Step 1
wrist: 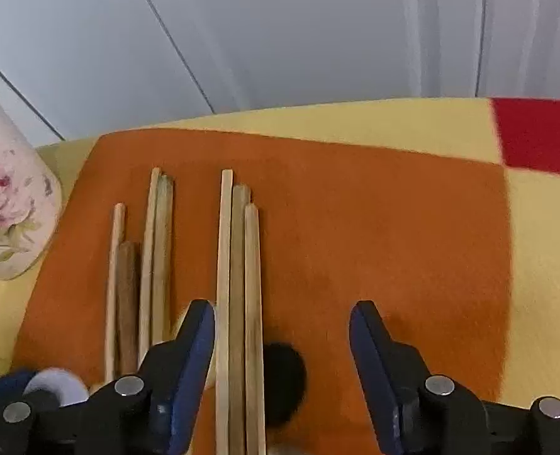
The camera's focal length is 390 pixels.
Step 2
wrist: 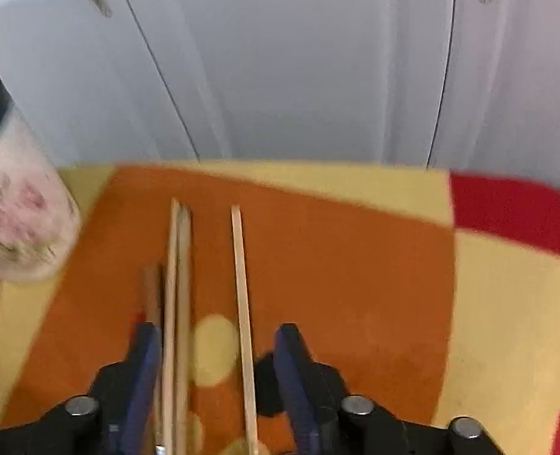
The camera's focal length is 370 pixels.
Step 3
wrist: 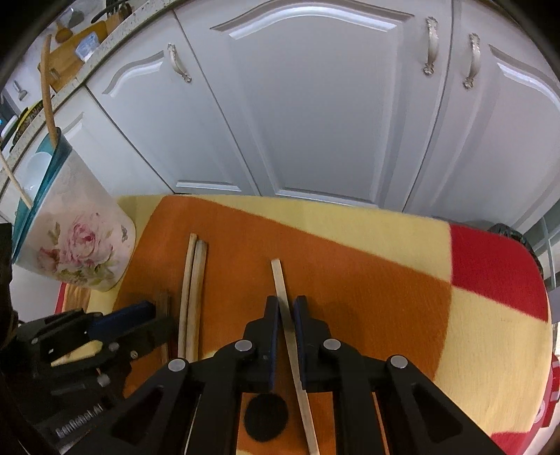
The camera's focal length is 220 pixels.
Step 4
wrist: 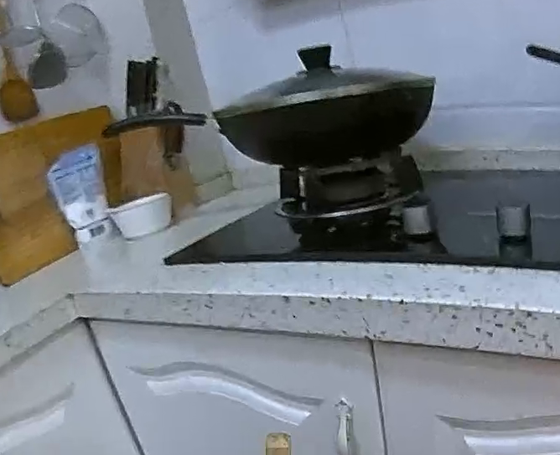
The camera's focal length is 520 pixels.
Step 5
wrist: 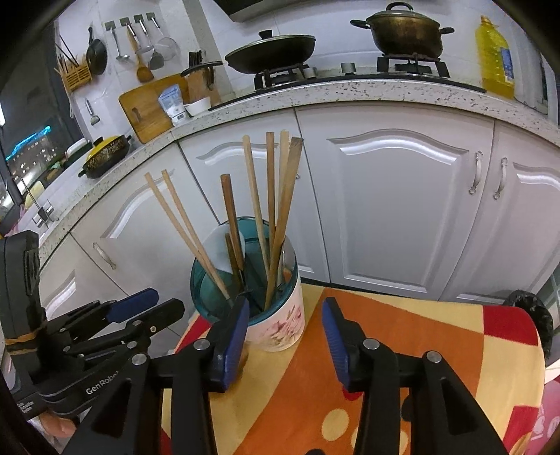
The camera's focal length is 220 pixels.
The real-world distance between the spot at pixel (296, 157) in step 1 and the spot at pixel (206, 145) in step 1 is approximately 0.059 m.
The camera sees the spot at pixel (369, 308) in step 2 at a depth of 0.202 m.
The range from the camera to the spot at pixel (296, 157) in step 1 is 0.199 m.
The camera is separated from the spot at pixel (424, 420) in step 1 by 0.074 m.
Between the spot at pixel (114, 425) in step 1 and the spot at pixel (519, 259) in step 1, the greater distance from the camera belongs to the spot at pixel (519, 259) in step 1.
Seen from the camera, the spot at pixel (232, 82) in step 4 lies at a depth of 1.136 m.
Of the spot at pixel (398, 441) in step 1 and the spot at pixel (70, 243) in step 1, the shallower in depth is the spot at pixel (398, 441) in step 1.
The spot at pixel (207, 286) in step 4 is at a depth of 0.546 m.
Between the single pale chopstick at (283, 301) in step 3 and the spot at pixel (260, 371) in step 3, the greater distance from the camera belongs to the single pale chopstick at (283, 301) in step 3.
